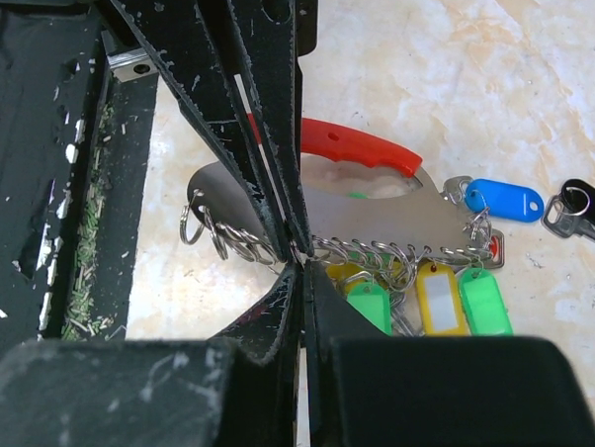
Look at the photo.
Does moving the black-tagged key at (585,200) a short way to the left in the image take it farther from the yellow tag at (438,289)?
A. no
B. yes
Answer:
A
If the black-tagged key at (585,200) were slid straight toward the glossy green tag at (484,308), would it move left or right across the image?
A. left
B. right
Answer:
A
